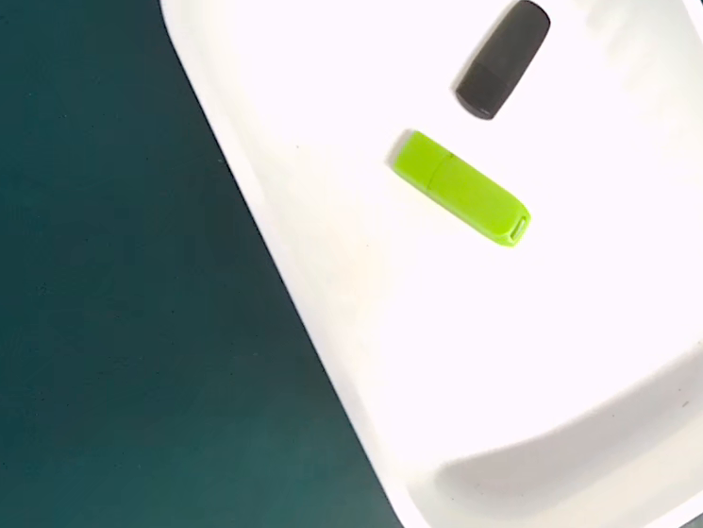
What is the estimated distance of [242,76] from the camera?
0.240 m

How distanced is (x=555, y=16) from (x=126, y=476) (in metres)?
0.238

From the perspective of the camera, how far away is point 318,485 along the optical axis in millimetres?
254

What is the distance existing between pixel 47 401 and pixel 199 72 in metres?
0.132

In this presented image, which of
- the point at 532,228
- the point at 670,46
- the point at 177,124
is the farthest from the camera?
the point at 177,124

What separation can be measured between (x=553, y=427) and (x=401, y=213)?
101 mm

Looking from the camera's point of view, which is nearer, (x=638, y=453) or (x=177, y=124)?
(x=638, y=453)

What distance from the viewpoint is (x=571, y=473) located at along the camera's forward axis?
232mm

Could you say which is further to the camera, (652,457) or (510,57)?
(510,57)

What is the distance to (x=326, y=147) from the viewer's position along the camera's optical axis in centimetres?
26.4

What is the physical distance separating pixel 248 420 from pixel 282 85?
0.121 metres

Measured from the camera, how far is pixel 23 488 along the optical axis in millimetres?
267

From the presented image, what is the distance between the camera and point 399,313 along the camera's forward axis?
25.4cm

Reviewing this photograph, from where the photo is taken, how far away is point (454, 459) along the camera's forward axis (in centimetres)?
24.4

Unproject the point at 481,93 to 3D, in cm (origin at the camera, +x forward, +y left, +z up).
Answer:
(25.2, -5.4, 6.4)

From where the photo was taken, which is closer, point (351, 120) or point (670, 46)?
point (670, 46)

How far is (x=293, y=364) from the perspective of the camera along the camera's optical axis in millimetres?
259

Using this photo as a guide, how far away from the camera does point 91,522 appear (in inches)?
10.33

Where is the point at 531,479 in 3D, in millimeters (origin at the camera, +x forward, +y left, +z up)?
(236, -71, -79)

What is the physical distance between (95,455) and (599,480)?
18.6 centimetres

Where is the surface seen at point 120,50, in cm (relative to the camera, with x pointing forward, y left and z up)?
(28.0, 8.2, 7.6)

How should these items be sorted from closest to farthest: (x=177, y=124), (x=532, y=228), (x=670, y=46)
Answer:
1. (x=670, y=46)
2. (x=532, y=228)
3. (x=177, y=124)

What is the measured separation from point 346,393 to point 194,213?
109 mm
